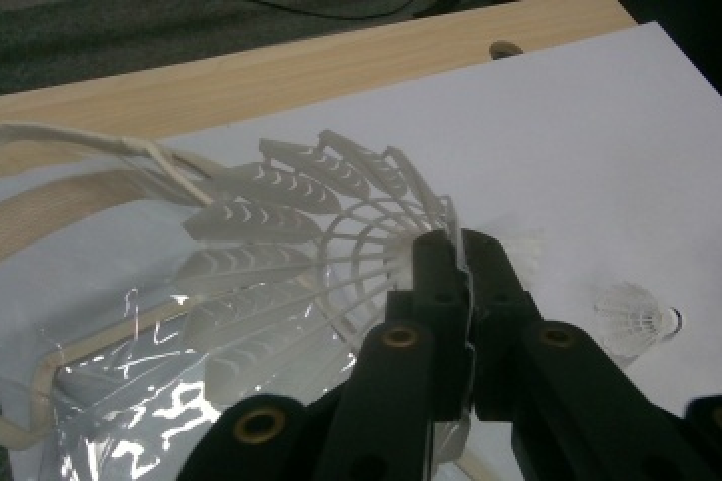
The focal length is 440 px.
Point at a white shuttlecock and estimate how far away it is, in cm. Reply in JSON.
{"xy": [640, 323], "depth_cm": 40.7}
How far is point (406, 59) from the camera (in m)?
0.507
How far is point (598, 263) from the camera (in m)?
0.427
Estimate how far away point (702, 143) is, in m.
0.533
